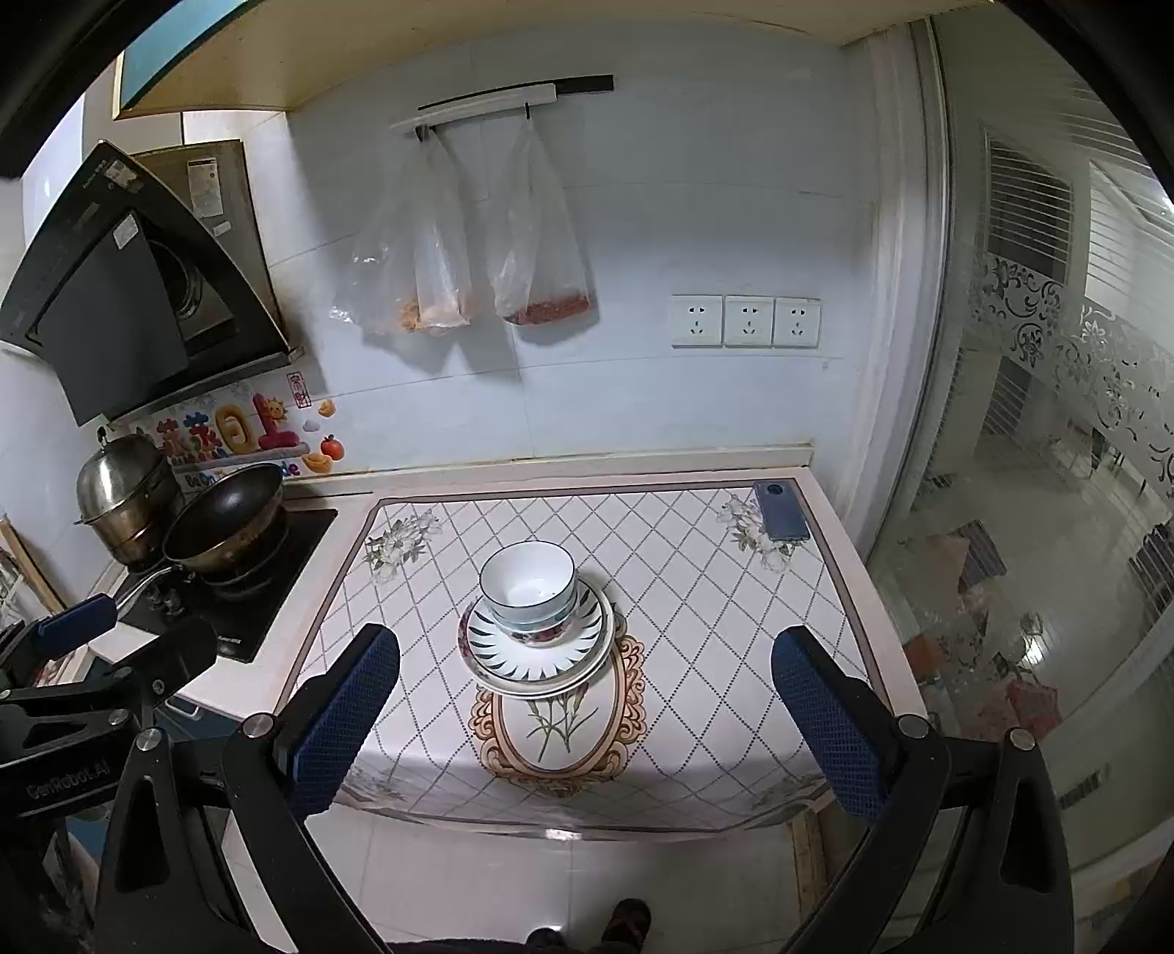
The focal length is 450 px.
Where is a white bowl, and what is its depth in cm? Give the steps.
Pixel: (527, 581)
Edge pixels: (484, 593), (574, 571)
Size in pixels = √((574 - 484)² + (593 - 571)²) = 93 px
True size ≈ 11.4 cm
Distance from the camera = focal length × true size / size in pixels = 450 × 11.4 / 93 = 55.2 cm
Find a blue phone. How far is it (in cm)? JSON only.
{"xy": [784, 521], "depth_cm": 72.9}
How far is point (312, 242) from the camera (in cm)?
60.7
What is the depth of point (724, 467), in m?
0.862
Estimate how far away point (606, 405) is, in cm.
81.4
